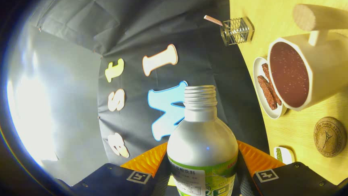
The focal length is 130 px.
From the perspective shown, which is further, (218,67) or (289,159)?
(218,67)

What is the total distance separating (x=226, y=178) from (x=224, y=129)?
0.05 m

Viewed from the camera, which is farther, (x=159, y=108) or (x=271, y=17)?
(x=159, y=108)

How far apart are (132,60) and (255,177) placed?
113.9 centimetres

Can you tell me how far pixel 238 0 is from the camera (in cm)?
31.2

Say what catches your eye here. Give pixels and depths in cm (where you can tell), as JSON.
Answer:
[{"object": "silver bottle", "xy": [202, 148], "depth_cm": 8.9}, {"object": "white cup", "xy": [315, 66], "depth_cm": 4.1}, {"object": "clear ribbed glass holder", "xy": [237, 30]}, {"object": "small white plate", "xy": [259, 79], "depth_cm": 31.3}, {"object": "round cork coaster", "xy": [330, 136]}]

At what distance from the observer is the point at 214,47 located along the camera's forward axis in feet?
2.30

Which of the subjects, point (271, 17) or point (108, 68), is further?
point (108, 68)

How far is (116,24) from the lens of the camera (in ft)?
3.03

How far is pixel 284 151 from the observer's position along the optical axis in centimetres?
20.9

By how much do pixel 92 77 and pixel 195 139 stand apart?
1.58 meters

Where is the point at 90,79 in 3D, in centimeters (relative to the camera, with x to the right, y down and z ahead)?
(-97.5, -20.4, 129.3)

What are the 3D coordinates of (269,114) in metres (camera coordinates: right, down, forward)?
(0.242, 0.056, 0.277)

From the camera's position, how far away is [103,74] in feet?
4.13

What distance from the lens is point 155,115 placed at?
0.81 meters

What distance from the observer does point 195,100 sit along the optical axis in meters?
0.10

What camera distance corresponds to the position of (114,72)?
1.15 metres

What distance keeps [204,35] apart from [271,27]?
2.064ft
